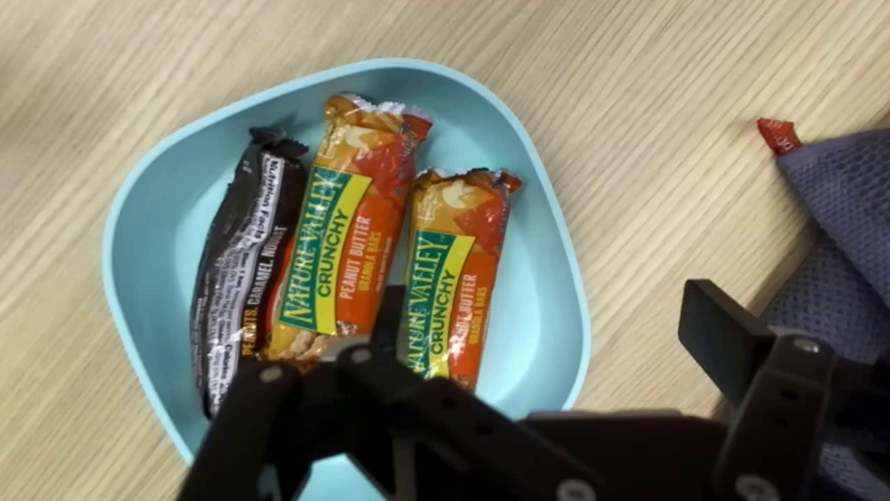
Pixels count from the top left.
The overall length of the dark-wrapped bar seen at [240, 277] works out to 12 cm.
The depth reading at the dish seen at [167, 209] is 21 cm.
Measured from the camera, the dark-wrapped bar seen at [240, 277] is 21 cm away.
